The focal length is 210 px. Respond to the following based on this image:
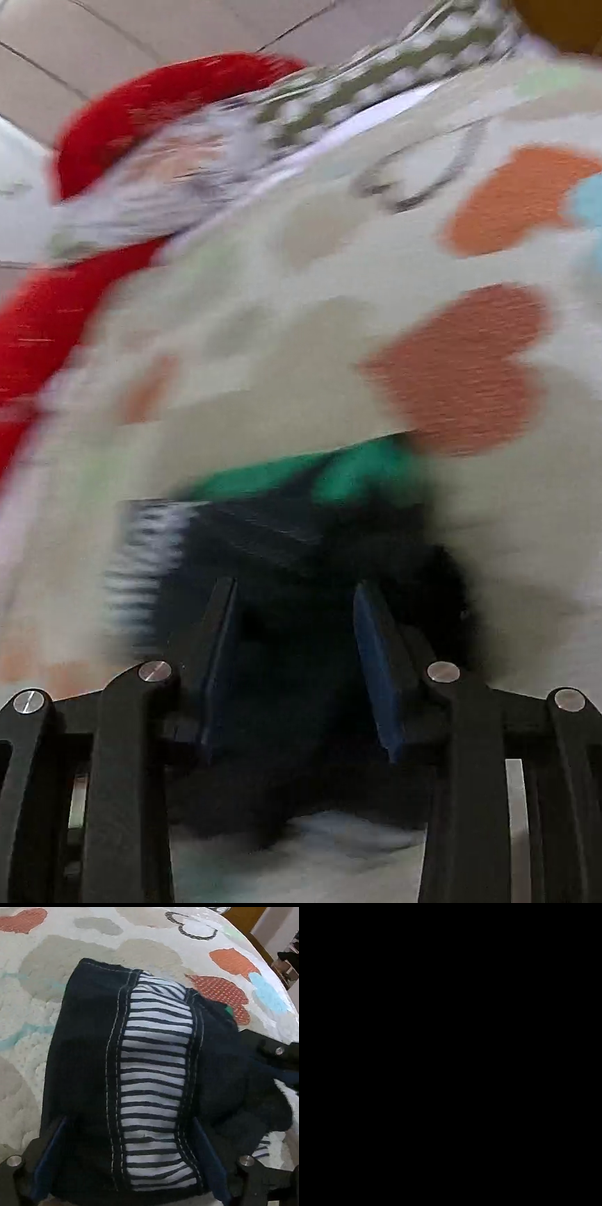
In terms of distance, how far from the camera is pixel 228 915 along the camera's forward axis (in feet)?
7.517

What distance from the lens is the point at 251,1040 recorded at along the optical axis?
0.133 meters

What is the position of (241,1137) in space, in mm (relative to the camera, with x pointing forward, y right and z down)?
(118, 59, 49)

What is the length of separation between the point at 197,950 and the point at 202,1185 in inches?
12.46

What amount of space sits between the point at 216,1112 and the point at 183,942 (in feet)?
0.926

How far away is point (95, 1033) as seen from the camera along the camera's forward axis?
0.109m

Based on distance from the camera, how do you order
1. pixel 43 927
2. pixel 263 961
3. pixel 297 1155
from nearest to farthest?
pixel 297 1155, pixel 43 927, pixel 263 961

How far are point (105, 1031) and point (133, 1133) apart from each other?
5.3 centimetres

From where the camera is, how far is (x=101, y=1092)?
100 millimetres

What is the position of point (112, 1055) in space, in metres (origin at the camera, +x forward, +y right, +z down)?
(0.104, -0.018, -0.001)

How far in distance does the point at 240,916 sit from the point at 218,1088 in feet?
10.409

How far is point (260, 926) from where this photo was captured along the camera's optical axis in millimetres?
2308

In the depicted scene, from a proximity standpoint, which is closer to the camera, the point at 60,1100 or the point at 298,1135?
the point at 60,1100

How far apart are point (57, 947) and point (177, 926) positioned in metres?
0.240

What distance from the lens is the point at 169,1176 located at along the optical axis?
0.290 feet

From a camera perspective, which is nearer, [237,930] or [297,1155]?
[297,1155]

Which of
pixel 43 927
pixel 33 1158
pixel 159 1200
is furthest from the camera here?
pixel 43 927

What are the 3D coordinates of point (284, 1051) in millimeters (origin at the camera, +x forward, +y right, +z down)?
(117, 87, -4)

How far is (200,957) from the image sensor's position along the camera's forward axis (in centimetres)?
29.0

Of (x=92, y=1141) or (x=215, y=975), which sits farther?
(x=215, y=975)

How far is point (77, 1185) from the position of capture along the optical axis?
84mm

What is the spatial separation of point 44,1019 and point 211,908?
2.148ft

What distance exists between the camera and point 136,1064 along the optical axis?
0.106m
